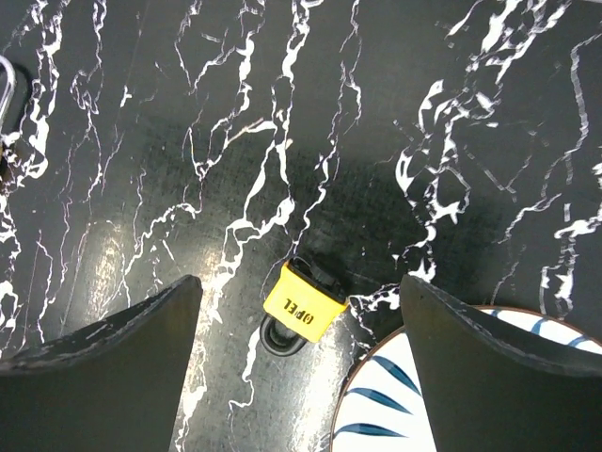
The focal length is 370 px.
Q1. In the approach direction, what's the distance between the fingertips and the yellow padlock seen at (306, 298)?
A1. 1.5 in

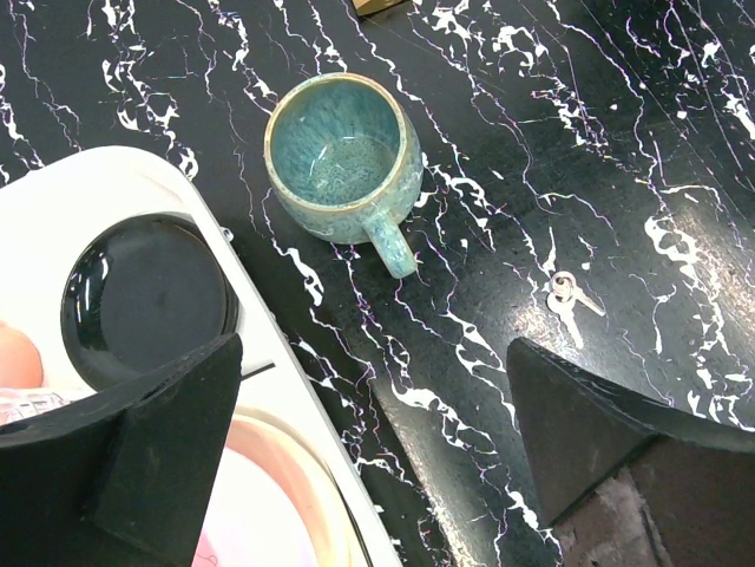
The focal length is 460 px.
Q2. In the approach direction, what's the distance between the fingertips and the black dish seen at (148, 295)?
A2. 5.9 in

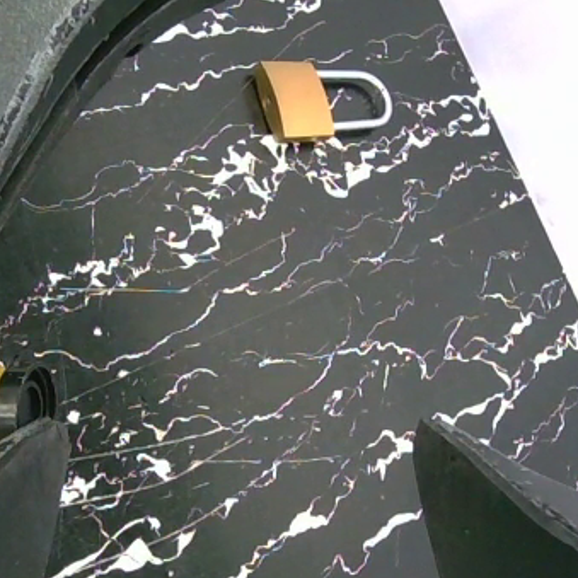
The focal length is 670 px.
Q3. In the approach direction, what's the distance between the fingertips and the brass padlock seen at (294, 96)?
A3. 13.3 in

